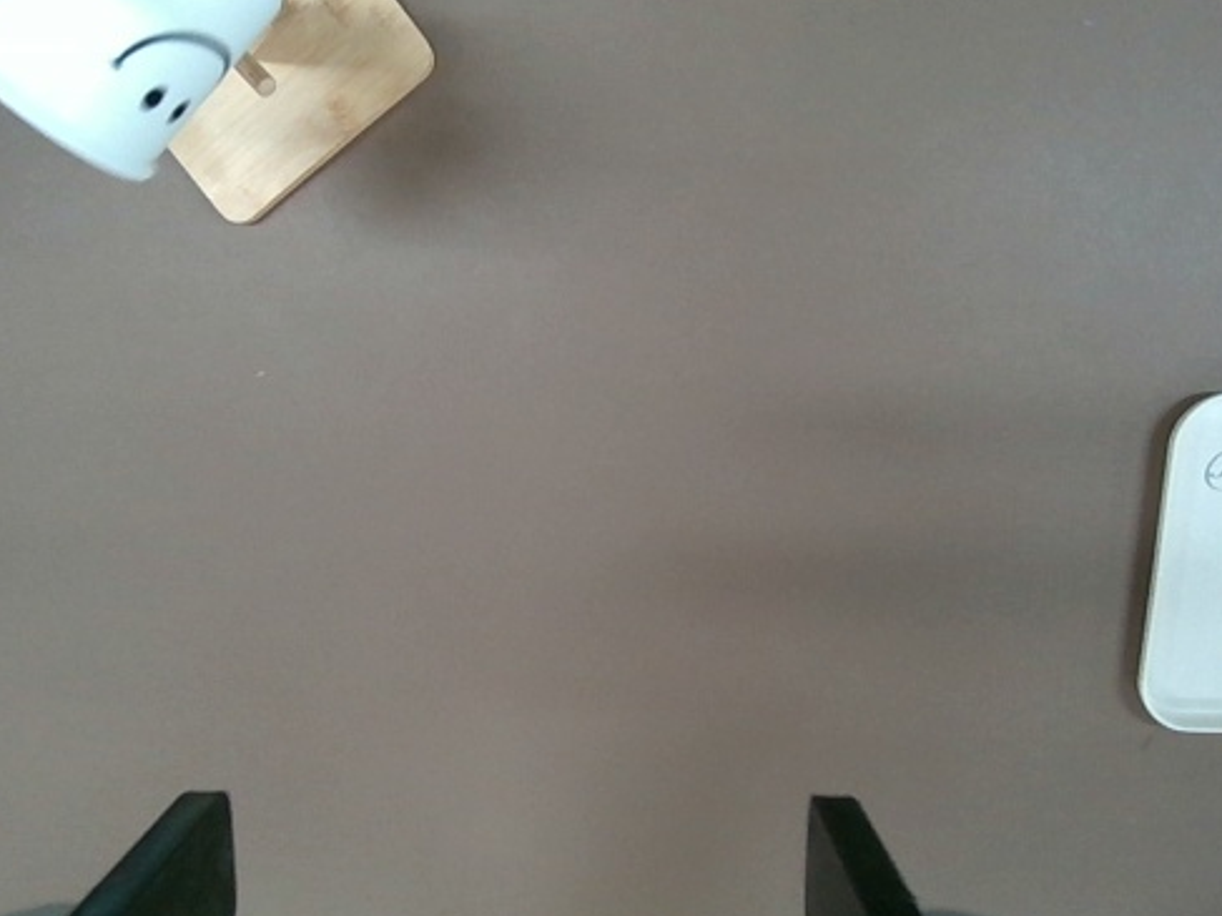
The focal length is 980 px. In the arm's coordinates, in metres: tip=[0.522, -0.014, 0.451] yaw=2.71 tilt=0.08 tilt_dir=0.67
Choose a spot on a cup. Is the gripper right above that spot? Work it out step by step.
Cup: at (104, 53)
Going straight down, the gripper lands at: (594, 461)
Error right in the picture ≈ -0.143 m
Error up in the picture ≈ 0.173 m
Picture right, in the arm's axes = (cos(yaw), sin(yaw)) = (cos(2.71), sin(2.71)) = (-0.908, 0.418)
Picture up, in the arm's axes = (-sin(yaw), cos(yaw)) = (-0.418, -0.908)
Move = error right × picture right + error up × picture up = -0.143 × (-0.908, 0.418) + 0.173 × (-0.418, -0.908) = (0.058, -0.217) m
Goal = tip + move = (0.522, -0.014) + (0.058, -0.217) = (0.580, -0.231) m
Distance to move = √(0.058² + (-0.217)²) = 0.225 m
Lined up (within 0.02 m)? 0.225 ≥ 0.02, so no
